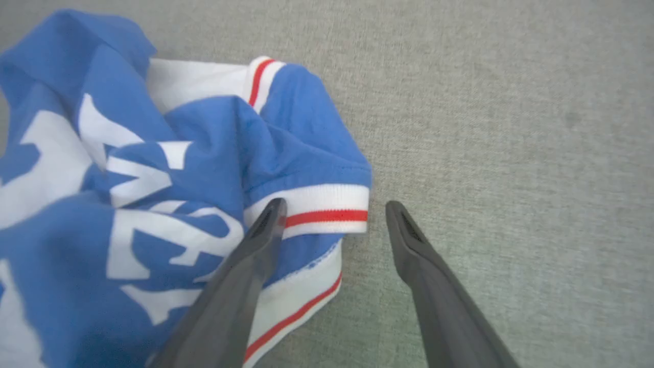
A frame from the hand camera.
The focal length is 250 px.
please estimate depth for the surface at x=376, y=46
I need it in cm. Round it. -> approximately 15 cm
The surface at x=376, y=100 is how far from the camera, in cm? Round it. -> approximately 14 cm
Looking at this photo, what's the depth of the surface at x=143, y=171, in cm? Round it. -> approximately 10 cm
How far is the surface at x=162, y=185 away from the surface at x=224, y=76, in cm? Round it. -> approximately 7 cm
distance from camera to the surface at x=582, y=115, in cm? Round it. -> approximately 12 cm
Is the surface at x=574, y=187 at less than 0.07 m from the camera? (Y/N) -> N
